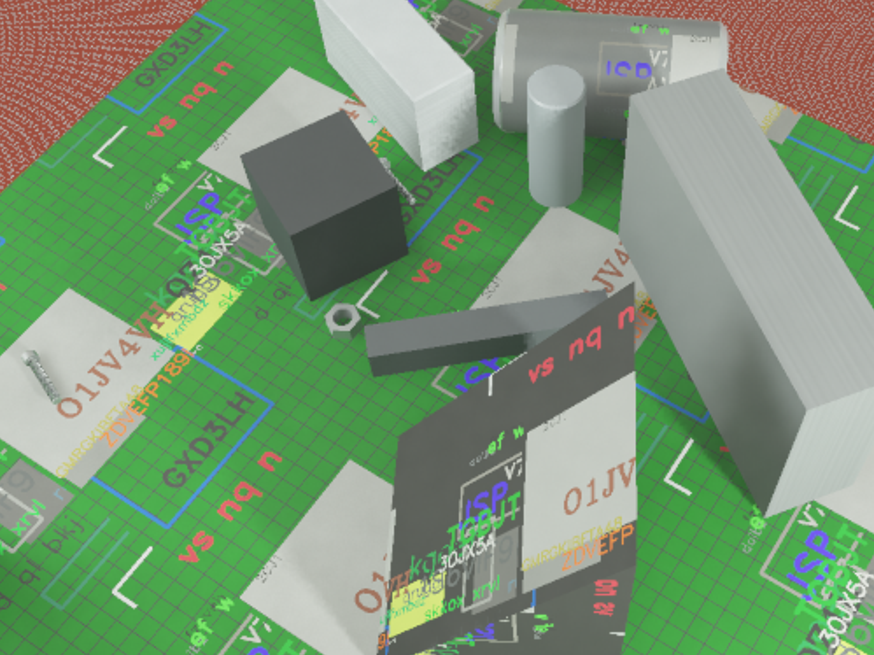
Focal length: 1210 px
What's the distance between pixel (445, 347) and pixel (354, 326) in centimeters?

5 centimeters.

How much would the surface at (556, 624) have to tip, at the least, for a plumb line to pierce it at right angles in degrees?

90°.

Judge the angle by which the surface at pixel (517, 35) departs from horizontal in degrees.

10°.

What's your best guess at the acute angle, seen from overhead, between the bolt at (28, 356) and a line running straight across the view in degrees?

56°.

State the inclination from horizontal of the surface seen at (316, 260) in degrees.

90°.

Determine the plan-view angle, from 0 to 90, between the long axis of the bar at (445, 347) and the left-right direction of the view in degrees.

8°.

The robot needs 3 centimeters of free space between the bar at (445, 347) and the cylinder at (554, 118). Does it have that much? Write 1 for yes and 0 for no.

1

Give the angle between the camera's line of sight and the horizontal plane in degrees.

58°.

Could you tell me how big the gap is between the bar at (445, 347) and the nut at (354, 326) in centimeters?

1 centimeter.

